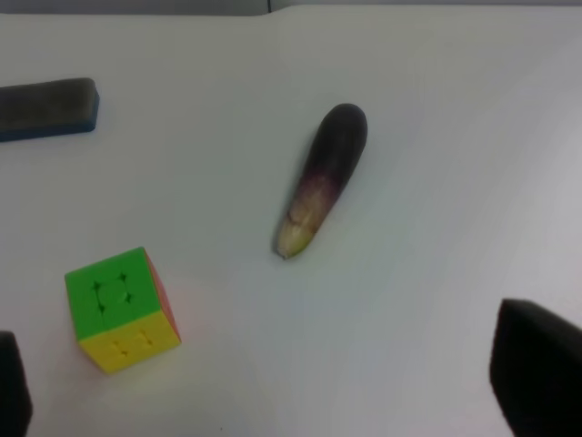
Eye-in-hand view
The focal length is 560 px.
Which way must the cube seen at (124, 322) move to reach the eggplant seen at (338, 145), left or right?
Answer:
Right
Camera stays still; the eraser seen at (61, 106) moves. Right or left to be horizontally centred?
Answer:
Right
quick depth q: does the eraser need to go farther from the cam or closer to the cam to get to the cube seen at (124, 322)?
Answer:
Closer
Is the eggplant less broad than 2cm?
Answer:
No
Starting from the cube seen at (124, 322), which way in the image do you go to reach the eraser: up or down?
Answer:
Up
